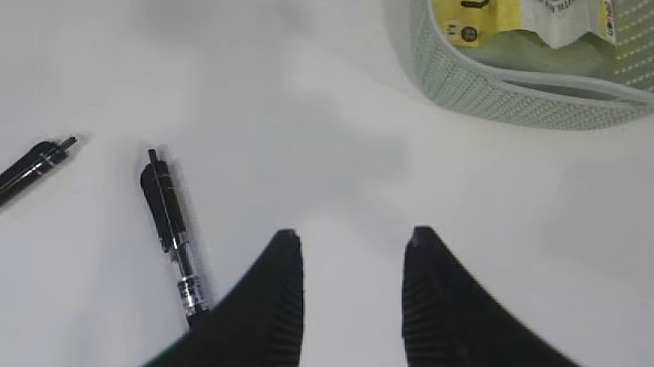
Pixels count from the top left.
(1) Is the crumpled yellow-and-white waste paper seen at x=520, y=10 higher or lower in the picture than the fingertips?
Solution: Higher.
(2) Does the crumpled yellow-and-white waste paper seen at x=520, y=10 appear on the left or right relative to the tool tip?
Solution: Right.
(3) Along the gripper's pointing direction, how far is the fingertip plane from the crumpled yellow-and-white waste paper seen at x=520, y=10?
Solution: Approx. 0.225 m.
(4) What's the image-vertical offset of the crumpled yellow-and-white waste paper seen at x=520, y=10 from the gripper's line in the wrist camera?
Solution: 0.004 m up.
